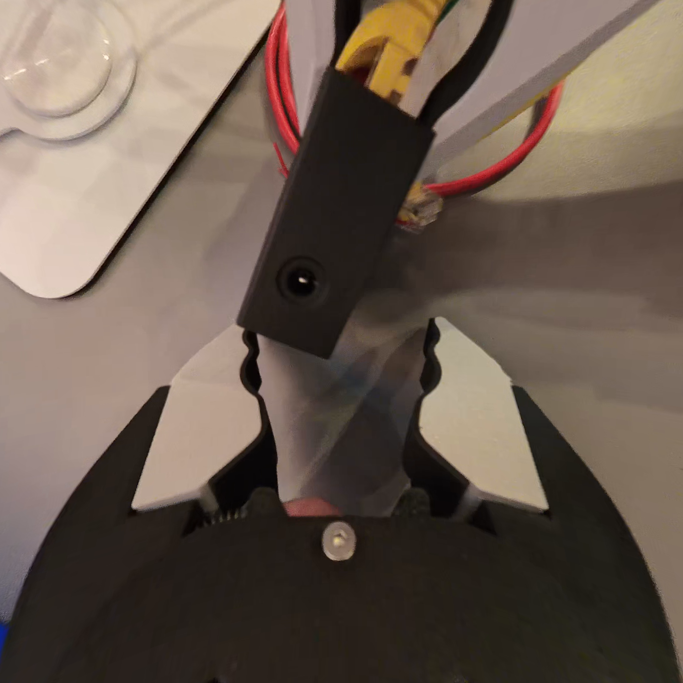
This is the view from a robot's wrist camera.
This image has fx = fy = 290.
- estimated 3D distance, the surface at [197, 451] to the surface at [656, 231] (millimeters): 214
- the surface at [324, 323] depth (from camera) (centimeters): 6.7
